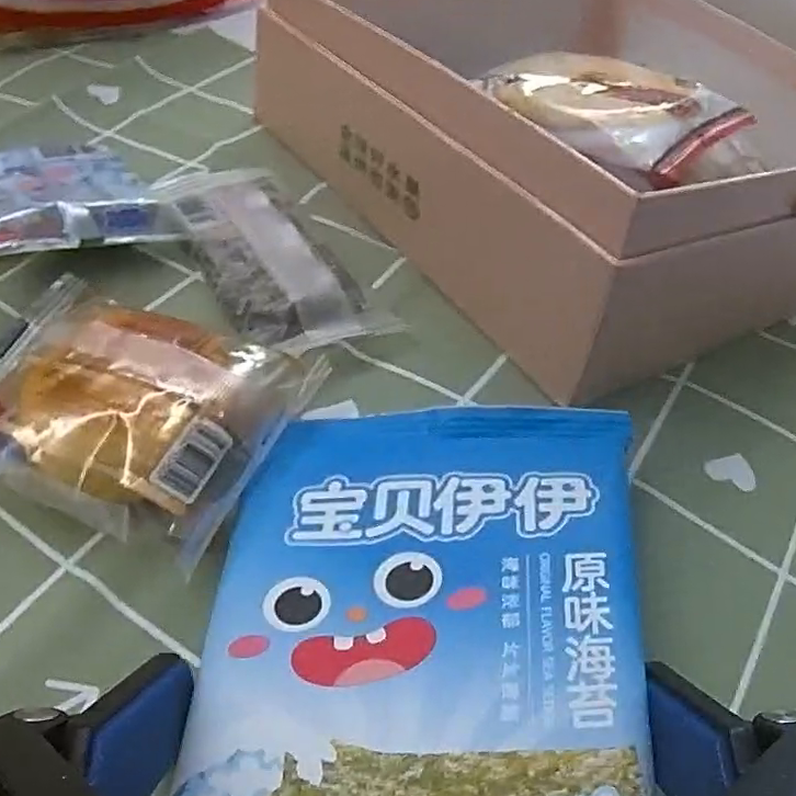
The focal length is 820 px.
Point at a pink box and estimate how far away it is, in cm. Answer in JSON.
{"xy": [602, 283], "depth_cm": 19.1}
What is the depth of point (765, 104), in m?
0.321
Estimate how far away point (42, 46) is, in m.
0.353
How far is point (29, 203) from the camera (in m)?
0.223
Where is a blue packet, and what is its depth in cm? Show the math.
Location: (419, 708)
Edges: (201, 666), (642, 654)
Apparent size = sqrt((642 - 201)^2 + (666 - 654)^2) = 441 px
True size ≈ 7.7 cm
Distance from the camera = focal length * true size / apparent size = 820 * 7.7 / 441 = 14.3 cm
